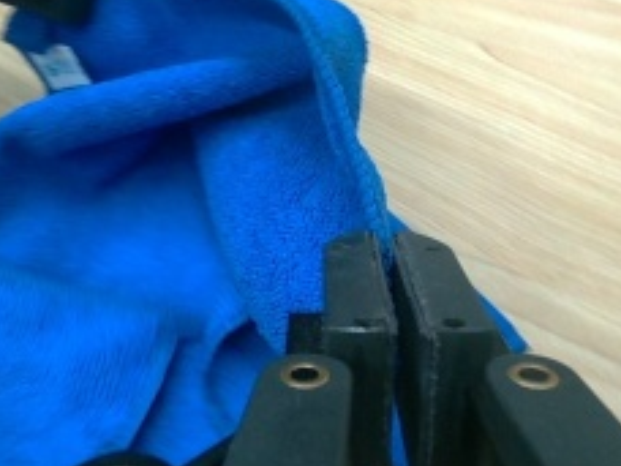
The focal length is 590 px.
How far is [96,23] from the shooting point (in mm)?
245

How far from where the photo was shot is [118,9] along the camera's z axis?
0.238 m

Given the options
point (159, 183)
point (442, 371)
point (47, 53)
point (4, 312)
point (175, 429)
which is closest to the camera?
point (442, 371)

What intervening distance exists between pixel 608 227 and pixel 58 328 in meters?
0.180

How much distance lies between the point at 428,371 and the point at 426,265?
0.023 metres

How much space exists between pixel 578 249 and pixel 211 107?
13.2cm

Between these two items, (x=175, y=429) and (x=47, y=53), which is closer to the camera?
(x=175, y=429)

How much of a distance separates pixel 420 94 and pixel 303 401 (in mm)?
200

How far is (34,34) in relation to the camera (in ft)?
0.829

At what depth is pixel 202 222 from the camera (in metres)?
0.214

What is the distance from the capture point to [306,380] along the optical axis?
2.81 inches

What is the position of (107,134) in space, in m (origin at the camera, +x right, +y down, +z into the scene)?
(-0.073, -0.035, 0.217)

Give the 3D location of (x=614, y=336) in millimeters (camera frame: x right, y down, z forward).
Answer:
(85, 29, 161)

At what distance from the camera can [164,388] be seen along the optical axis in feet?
0.585

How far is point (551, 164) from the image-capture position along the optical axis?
20.5 cm

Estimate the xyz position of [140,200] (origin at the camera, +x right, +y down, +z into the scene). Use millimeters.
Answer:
(-64, -12, 227)

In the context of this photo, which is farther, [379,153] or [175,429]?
[379,153]

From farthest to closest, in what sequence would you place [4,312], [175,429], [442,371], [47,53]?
[47,53]
[4,312]
[175,429]
[442,371]

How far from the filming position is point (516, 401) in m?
0.063

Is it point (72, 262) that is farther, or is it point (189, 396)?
point (72, 262)

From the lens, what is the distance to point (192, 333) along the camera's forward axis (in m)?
0.187

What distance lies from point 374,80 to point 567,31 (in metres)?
0.086

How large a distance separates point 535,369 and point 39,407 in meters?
0.159
